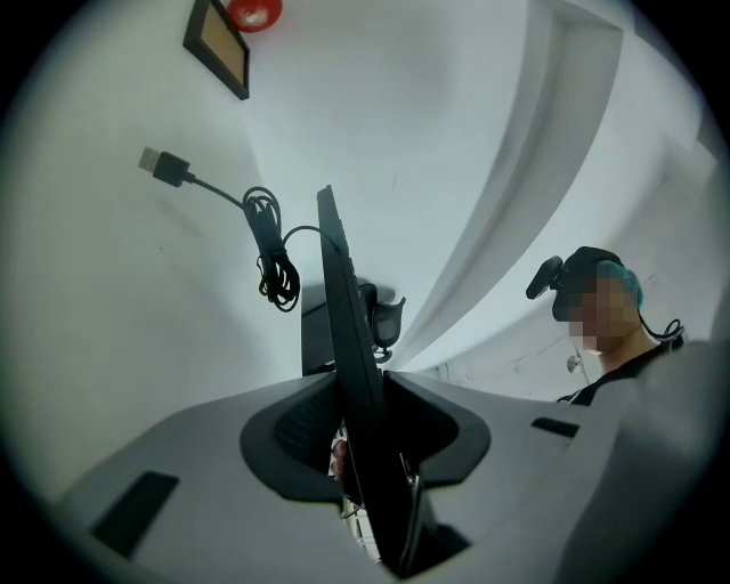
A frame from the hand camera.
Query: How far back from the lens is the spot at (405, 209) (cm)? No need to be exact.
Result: Maybe 48 centimetres.
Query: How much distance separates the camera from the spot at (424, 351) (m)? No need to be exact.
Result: It's 1.62 metres away.
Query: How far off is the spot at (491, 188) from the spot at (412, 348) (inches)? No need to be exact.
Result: I'd say 69 inches.
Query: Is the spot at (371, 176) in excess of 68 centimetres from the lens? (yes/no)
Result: No
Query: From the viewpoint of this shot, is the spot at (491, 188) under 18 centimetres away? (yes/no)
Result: No
